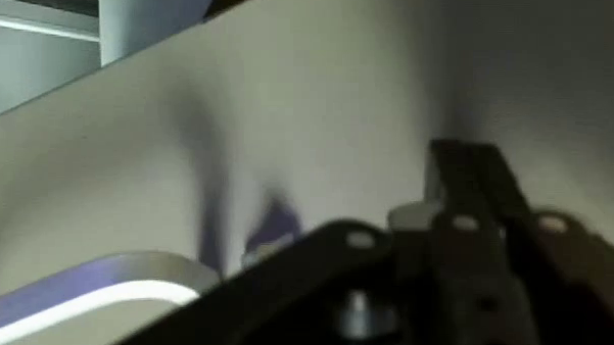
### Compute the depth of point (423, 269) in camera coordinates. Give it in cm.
11.9 centimeters

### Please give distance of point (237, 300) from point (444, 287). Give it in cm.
2.9 centimeters

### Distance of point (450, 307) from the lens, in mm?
97 millimeters

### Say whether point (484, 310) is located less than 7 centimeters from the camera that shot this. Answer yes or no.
no

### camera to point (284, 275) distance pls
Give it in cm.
11.2 centimeters

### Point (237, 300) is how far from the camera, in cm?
10.6 centimeters

